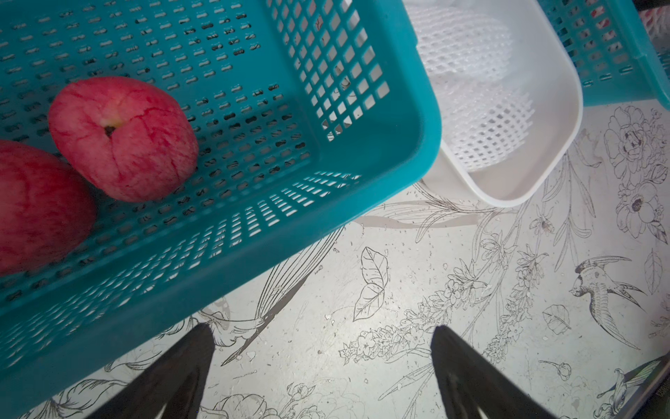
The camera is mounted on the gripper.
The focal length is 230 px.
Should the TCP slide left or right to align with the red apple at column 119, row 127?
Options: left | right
left
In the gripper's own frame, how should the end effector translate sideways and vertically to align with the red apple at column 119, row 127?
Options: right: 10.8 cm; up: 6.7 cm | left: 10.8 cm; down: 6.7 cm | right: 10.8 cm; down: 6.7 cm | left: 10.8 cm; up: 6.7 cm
left: 10.8 cm; up: 6.7 cm
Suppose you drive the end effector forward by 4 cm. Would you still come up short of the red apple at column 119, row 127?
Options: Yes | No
Yes
